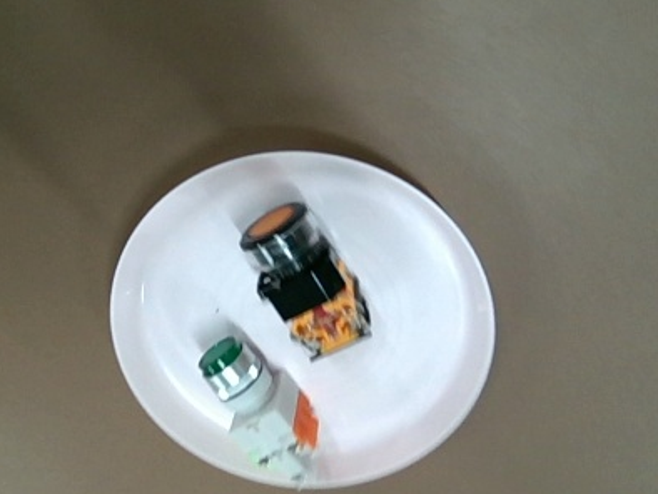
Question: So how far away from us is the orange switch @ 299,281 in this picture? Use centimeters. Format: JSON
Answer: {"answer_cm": 28.3}

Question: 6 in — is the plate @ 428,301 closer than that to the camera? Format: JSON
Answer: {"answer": false}

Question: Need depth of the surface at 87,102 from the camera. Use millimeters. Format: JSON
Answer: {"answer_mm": 288}

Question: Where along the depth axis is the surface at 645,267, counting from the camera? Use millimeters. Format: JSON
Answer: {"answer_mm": 308}

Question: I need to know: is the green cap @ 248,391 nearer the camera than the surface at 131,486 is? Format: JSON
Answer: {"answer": true}

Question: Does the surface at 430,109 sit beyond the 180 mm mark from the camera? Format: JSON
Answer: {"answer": true}

